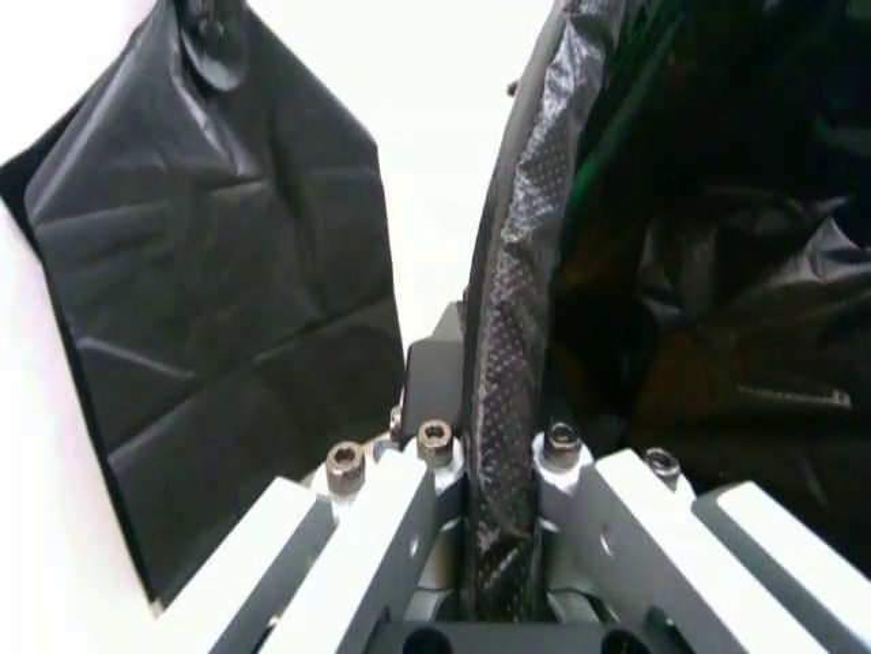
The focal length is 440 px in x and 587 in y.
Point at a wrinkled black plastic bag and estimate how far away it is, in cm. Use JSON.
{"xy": [200, 207], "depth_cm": 35.9}
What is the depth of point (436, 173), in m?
0.637
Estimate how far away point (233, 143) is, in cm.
38.3
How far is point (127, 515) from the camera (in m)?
0.321
